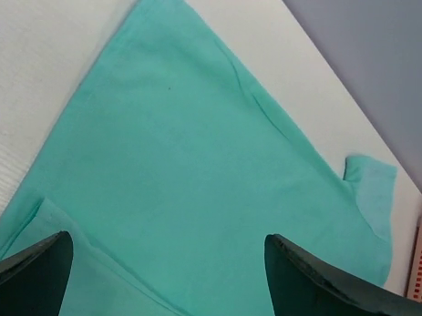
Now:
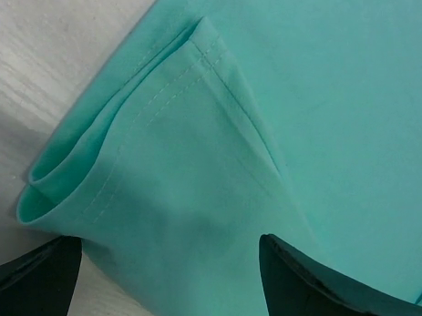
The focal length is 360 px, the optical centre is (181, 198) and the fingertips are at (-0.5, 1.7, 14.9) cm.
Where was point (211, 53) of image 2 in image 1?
[52, 219]
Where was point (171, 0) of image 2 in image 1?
[25, 190]
